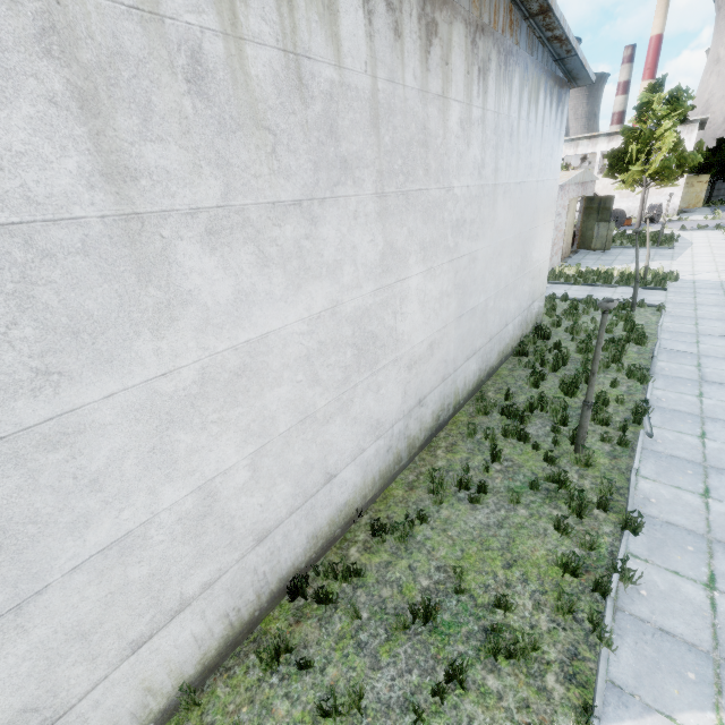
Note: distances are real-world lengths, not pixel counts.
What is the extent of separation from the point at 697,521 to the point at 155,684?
8.02 meters

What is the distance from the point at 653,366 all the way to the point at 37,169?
13.3 metres

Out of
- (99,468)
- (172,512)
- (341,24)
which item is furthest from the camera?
(341,24)

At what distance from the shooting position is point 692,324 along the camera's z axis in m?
13.3

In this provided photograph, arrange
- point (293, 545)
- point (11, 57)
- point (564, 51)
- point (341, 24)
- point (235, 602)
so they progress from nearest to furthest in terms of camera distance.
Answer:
point (11, 57) → point (341, 24) → point (235, 602) → point (293, 545) → point (564, 51)

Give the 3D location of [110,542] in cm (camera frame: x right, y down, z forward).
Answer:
(-229, 163, 329)

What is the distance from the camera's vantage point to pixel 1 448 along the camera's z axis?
258cm

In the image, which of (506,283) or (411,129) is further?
(506,283)

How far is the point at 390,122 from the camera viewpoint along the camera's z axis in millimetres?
5164

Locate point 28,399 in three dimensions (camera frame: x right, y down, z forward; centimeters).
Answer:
(-244, 27, 265)

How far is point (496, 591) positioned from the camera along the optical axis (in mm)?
5180

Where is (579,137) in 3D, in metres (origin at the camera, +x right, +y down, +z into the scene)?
(27.30, -28.30, 45.62)

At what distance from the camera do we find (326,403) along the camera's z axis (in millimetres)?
5270

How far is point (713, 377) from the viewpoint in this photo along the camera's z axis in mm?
9852

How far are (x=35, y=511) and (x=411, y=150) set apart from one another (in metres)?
6.27

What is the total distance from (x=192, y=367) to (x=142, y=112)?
214cm

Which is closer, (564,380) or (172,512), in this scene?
(172,512)

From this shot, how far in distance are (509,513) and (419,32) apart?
25.5 ft

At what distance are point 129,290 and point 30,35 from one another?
165 centimetres

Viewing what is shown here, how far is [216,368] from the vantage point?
149 inches

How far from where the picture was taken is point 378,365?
6.13m

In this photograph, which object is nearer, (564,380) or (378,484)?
(378,484)

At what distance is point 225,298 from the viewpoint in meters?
3.71
